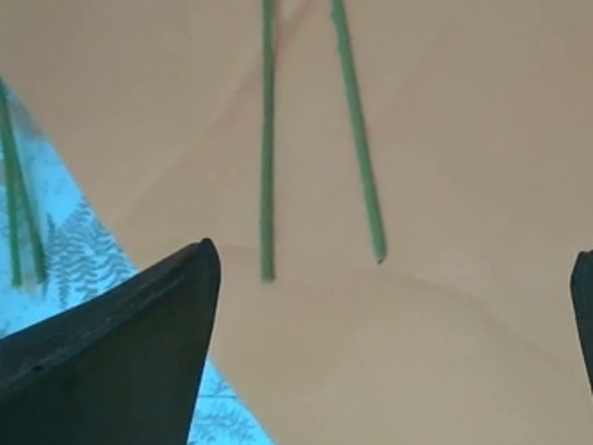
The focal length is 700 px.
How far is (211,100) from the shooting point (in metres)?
0.42

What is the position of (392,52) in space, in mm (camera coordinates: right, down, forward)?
(49, -87, 350)

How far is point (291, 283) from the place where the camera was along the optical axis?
1.298 ft

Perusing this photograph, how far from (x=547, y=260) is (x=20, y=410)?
0.28 meters

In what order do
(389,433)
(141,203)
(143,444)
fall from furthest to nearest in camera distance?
1. (141,203)
2. (389,433)
3. (143,444)

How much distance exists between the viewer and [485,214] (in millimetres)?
331

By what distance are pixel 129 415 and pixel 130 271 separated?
1.199 feet

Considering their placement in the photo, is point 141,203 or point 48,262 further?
point 48,262

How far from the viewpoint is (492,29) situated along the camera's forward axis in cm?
32.1

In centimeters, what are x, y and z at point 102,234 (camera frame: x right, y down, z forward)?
(-12.3, 0.7, 47.6)

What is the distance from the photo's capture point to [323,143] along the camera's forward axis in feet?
1.24

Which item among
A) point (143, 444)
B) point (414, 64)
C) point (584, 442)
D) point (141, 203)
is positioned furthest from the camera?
point (141, 203)

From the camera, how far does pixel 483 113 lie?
0.33 m

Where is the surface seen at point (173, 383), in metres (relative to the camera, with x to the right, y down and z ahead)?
(-0.021, 0.028, 0.128)

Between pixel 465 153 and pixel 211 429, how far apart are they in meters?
0.23

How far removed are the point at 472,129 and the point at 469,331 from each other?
100 millimetres

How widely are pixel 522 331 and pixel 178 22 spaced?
0.27 metres

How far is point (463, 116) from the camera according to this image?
332 mm

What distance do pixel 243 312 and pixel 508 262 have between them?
161mm

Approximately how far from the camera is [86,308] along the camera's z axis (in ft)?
0.37

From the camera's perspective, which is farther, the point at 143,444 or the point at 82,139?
the point at 82,139

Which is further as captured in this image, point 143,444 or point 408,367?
point 408,367

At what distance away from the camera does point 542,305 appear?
0.32 meters
